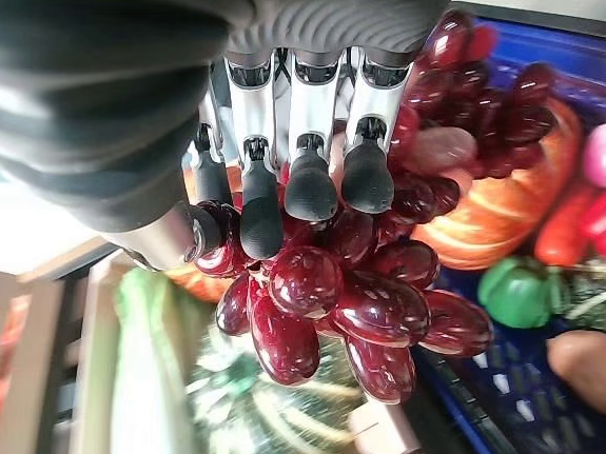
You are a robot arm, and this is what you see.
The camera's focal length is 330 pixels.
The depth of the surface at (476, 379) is 34.1cm.
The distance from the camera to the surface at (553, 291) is 39.0cm.
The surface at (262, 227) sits 10.0cm from the camera.
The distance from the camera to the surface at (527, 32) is 29.0cm.
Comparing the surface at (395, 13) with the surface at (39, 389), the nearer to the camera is the surface at (395, 13).
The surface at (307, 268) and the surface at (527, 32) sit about 32.1cm from each other.
